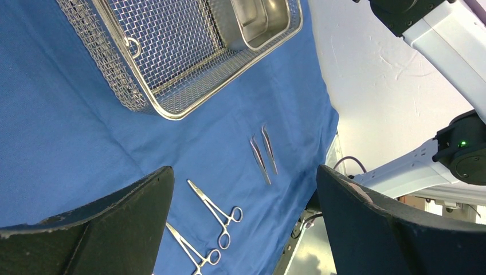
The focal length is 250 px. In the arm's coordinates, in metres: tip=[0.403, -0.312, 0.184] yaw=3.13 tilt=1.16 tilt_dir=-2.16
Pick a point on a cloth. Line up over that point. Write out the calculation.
Cloth: at (69, 132)
Spot straight below the gripper: (117, 156)
Gap right in the image ≈ -0.042 m
Gap up in the image ≈ 0.025 m
Image right, in the arm's axes = (cos(yaw), sin(yaw)) = (cos(3.13), sin(3.13)) = (-1.000, 0.012)
Image up, in the arm's axes = (-sin(yaw), cos(yaw)) = (-0.012, -1.000)
Move = gap right * image right + gap up * image up = -0.042 * (-1.000, 0.012) + 0.025 * (-0.012, -1.000) = (0.042, -0.026) m
Target = tip + move = (0.403, -0.312) + (0.042, -0.026) = (0.445, -0.338) m
Length of the move = sqrt(0.042^2 + (-0.026)^2) = 0.049 m
Lined up to begin with (within 0.02 m)? 0.049 >= 0.02, so no
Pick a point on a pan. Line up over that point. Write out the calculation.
Pan: at (258, 23)
Spot straight below the gripper: (117, 156)
Gap right in the image ≈ 0.241 m
Gap up in the image ≈ 0.220 m
Image right, in the arm's axes = (cos(yaw), sin(yaw)) = (cos(3.13), sin(3.13)) = (-1.000, 0.012)
Image up, in the arm's axes = (-sin(yaw), cos(yaw)) = (-0.012, -1.000)
Move = gap right * image right + gap up * image up = 0.241 * (-1.000, 0.012) + 0.220 * (-0.012, -1.000) = (-0.244, -0.217) m
Target = tip + move = (0.403, -0.312) + (-0.244, -0.217) = (0.159, -0.529) m
Length of the move = sqrt((-0.244)^2 + (-0.217)^2) = 0.327 m
Lined up to begin with (within 0.02 m)? 0.327 >= 0.02, so no
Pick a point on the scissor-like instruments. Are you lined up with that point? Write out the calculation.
Scissor-like instruments: at (206, 199)
Spot straight below the gripper: (117, 156)
Gap right in the image ≈ 0.126 m
Gap up in the image ≈ -0.070 m
Image right, in the arm's axes = (cos(yaw), sin(yaw)) = (cos(3.13), sin(3.13)) = (-1.000, 0.012)
Image up, in the arm's axes = (-sin(yaw), cos(yaw)) = (-0.012, -1.000)
Move = gap right * image right + gap up * image up = 0.126 * (-1.000, 0.012) + (-0.070) * (-0.012, -1.000) = (-0.125, 0.072) m
Target = tip + move = (0.403, -0.312) + (-0.125, 0.072) = (0.278, -0.240) m
Length of the move = sqrt((-0.125)^2 + 0.072^2) = 0.144 m
Lined up (within 0.02 m)? 0.144 >= 0.02, so no
